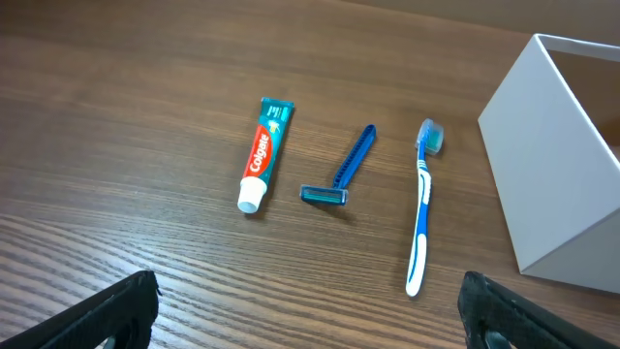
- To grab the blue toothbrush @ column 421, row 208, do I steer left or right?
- Right.
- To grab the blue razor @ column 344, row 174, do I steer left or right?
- Right.
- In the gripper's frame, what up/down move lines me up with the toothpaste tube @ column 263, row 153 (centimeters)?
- Down: 3 cm.
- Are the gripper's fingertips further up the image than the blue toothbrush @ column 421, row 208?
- No.
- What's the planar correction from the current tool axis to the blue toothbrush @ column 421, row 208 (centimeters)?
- Right: 9 cm, then down: 7 cm.
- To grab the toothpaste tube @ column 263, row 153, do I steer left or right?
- Left.
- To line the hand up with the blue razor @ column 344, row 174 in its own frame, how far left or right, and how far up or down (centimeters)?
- Right: 3 cm, then down: 5 cm.
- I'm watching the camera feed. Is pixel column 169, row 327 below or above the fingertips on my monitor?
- Below.
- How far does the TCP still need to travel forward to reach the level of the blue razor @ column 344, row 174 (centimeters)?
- 18 cm.
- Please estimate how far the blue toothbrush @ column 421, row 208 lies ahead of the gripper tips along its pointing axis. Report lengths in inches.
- 6 in.
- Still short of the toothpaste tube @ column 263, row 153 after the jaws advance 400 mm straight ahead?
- No.
